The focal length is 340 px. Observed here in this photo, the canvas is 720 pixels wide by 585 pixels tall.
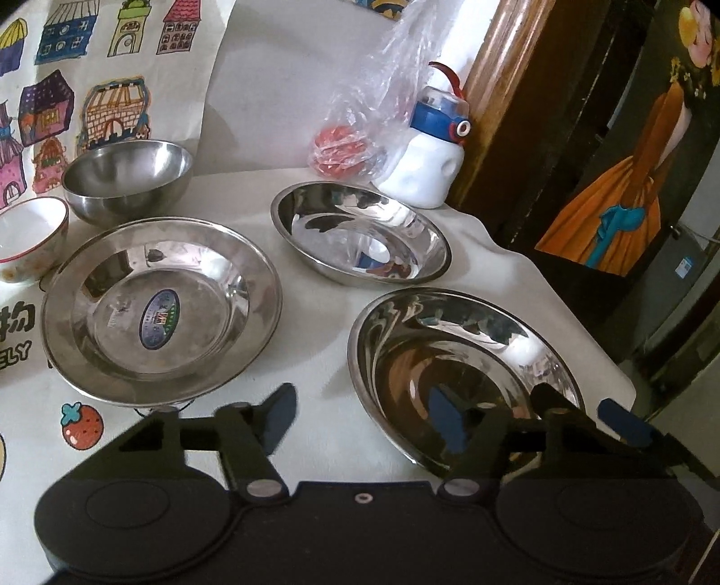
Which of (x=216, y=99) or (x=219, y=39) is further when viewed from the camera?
(x=216, y=99)

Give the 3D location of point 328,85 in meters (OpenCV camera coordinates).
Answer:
(-0.045, -0.288, 0.360)

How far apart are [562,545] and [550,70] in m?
0.596

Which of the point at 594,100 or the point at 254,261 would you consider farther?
the point at 594,100

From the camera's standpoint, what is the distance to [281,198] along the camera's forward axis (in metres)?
0.285

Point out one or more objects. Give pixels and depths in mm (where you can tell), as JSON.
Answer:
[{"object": "oval sticker", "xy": [162, 311], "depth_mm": 194}, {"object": "plastic bag", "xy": [347, 153], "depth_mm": 379}, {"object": "ceramic bowl", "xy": [32, 239]}, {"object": "steel bowl", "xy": [128, 180], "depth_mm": 241}]

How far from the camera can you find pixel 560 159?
0.557m

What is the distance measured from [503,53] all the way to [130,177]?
0.493 m

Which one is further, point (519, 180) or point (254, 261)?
point (519, 180)

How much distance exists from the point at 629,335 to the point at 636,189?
1.034 meters

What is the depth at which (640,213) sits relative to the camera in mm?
733

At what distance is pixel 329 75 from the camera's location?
350 millimetres

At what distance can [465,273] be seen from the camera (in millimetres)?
345

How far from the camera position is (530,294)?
36.0cm

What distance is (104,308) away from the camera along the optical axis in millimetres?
177

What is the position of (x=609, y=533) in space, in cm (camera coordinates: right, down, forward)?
(4.3, 3.9, 3.7)

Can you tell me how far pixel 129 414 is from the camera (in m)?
0.140

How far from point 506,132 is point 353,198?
29.3 cm
